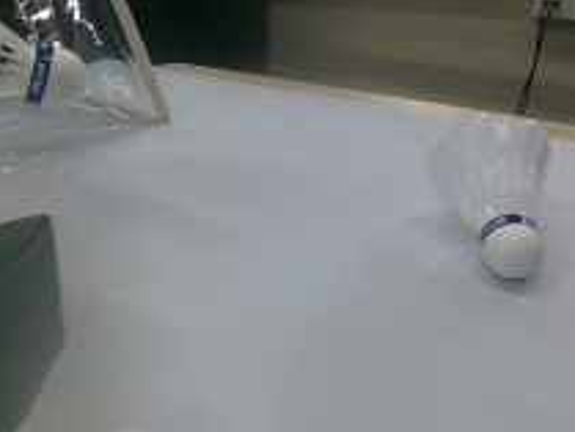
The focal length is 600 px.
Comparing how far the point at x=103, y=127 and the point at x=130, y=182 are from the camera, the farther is the point at x=103, y=127.
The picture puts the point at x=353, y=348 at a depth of 23cm.
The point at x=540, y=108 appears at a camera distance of 121cm.
